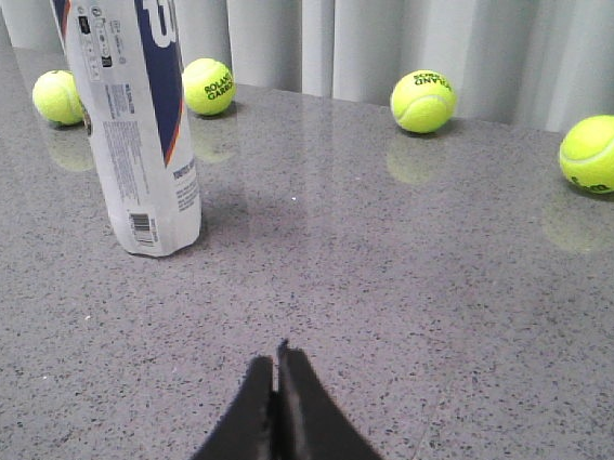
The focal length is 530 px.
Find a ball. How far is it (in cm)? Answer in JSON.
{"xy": [422, 97], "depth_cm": 57.0}
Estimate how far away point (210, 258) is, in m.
0.426
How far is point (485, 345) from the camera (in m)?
0.335
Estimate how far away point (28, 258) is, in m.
0.437
